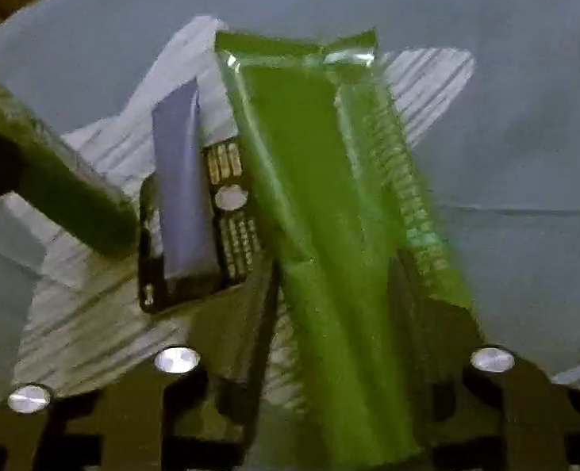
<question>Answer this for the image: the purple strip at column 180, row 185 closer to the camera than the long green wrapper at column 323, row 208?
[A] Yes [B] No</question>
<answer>[B]</answer>
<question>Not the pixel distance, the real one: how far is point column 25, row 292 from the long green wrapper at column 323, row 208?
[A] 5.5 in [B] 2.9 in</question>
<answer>[A]</answer>
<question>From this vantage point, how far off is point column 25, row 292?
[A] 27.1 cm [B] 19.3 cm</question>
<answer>[B]</answer>
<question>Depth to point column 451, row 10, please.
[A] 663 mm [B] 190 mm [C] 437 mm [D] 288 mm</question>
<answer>[B]</answer>
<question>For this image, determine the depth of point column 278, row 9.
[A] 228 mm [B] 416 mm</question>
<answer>[A]</answer>
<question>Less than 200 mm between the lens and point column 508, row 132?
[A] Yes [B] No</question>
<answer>[A]</answer>
